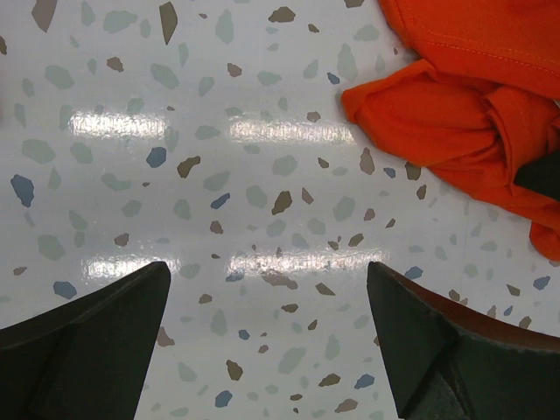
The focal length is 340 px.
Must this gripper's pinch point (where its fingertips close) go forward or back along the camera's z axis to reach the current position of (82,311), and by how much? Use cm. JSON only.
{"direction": "back", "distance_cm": 5.9}

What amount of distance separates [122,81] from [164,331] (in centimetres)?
18.1

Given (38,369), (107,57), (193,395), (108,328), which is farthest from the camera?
(193,395)

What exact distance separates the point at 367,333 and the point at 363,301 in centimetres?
3.0

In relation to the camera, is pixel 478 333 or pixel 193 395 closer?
pixel 478 333

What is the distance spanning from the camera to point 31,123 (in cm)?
22.1

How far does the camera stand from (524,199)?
10.36 inches

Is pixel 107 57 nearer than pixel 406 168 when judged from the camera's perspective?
Yes

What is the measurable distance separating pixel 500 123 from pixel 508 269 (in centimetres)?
14.8

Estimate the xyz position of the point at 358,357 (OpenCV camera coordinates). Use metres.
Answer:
(0.062, 0.124, 0.290)

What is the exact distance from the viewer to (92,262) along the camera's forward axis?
240 millimetres

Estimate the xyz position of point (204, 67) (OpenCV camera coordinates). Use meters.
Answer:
(-0.057, -0.101, 0.236)

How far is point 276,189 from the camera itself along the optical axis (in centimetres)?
25.7

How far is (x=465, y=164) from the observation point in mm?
254

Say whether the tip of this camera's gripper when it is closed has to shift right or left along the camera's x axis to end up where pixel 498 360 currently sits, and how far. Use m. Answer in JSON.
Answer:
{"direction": "right", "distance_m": 0.046}

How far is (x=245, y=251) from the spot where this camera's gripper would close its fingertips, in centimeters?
11.3

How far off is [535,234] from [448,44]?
0.19 meters

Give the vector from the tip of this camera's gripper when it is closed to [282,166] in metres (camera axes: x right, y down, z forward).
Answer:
(0.006, -0.059, 0.107)

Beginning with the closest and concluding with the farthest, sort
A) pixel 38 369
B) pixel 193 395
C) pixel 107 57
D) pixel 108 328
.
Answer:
pixel 38 369, pixel 108 328, pixel 107 57, pixel 193 395

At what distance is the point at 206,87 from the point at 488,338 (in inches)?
8.88

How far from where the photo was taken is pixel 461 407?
7.2cm

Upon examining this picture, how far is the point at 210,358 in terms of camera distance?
0.27m

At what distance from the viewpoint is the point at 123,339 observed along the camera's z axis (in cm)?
10.5

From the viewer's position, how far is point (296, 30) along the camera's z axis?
9.60 inches

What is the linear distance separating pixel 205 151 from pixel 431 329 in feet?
0.65

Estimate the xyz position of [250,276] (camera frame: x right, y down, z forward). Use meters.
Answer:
(-0.027, 0.049, 0.263)

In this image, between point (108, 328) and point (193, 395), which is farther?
point (193, 395)
